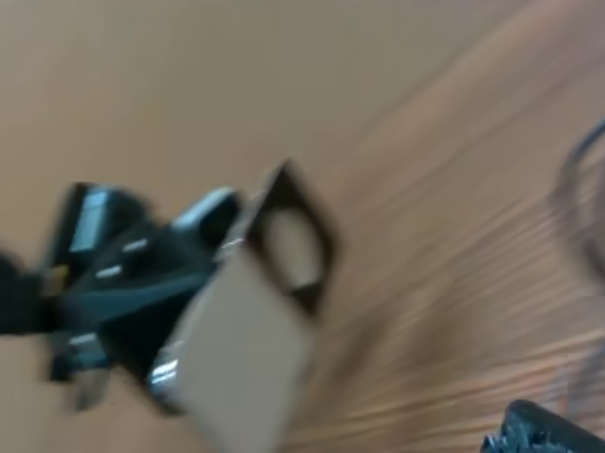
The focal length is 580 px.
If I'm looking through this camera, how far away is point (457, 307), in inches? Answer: That's 15.0 in.
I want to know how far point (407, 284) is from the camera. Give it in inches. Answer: Depth: 17.2 in.
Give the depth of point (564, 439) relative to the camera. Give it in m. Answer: I'd estimate 0.084 m.
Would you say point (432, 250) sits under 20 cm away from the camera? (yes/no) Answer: no
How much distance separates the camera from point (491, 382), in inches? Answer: Estimated at 12.8 in.
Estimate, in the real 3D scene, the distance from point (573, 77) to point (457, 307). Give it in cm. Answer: Around 18.8 cm, point to point.
